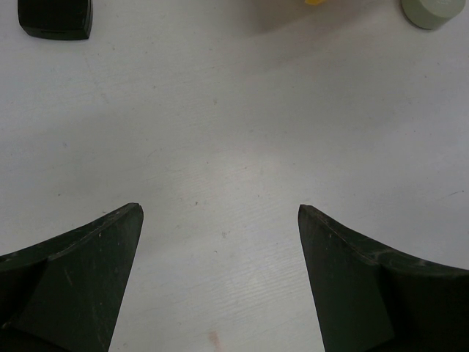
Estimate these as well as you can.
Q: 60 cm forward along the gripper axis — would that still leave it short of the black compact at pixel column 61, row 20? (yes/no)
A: No.
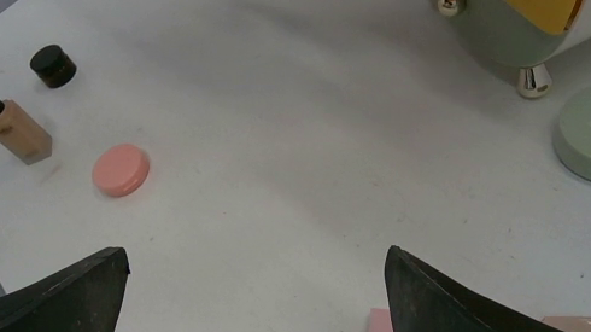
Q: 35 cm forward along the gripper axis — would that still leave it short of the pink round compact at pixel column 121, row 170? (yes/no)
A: No.
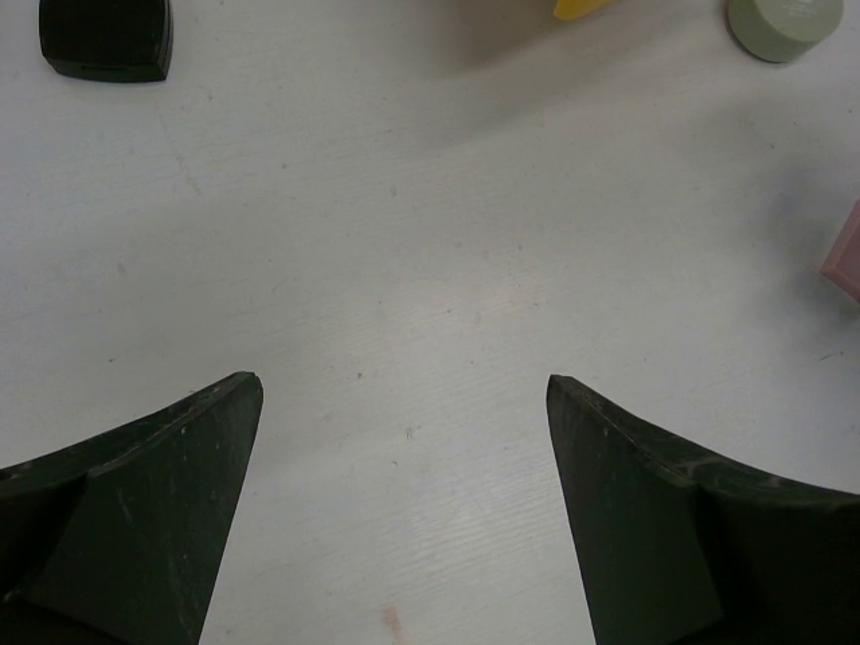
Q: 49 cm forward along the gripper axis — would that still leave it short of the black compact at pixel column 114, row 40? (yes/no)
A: No.
